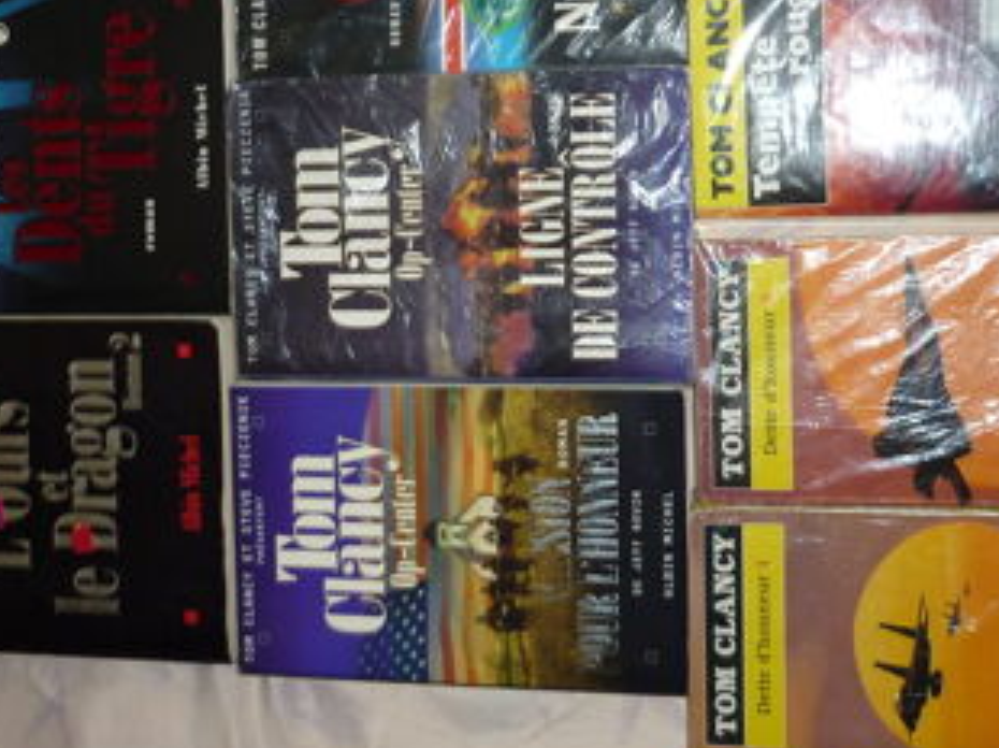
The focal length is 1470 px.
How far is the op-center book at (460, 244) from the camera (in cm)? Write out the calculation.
Edge pixels: (234, 223), (692, 223)
Actual span ~ 20.8 cm
Apparent span = 692 - 234 = 458 px
Depth = focal length * actual span / apparent span = 1470 * 20.8 / 458 = 66.8 cm
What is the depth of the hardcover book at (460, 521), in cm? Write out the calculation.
Edge pixels: (234, 538), (687, 538)
Actual span ~ 20.8 cm
Apparent span = 687 - 234 = 453 px
Depth = focal length * actual span / apparent span = 1470 * 20.8 / 453 = 67.5 cm
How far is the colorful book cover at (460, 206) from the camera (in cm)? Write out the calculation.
Edge pixels: (231, 220), (692, 217)
Actual span ~ 20.9 cm
Apparent span = sqrt((692 - 231)**2 + (220 - 217)**2) = 461 px
Depth = focal length * actual span / apparent span = 1470 * 20.9 / 461 = 66.6 cm
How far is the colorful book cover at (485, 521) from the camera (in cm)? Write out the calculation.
Edge pixels: (234, 540), (685, 540)
Actual span ~ 20.7 cm
Apparent span = 685 - 234 = 451 px
Depth = focal length * actual span / apparent span = 1470 * 20.7 / 451 = 67.5 cm
